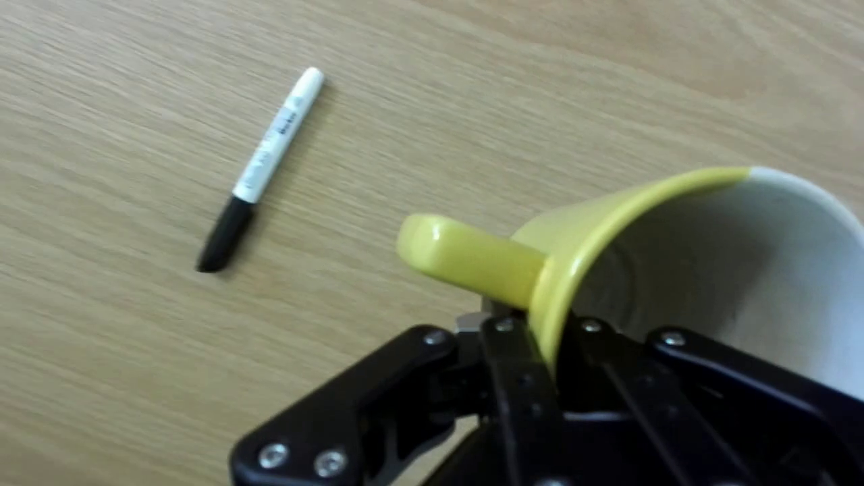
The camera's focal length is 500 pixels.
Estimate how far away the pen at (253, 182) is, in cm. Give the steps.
True size ≈ 13.5 cm
Opposite edges: (207, 272), (314, 67)
Size in pixels = sqrt((314 - 207)^2 + (272 - 67)^2) = 231 px
Depth = focal length * true size / size in pixels = 500 * 13.5 / 231 = 29.2 cm
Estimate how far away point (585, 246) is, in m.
0.122
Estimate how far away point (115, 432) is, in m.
0.322
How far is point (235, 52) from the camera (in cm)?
27.5
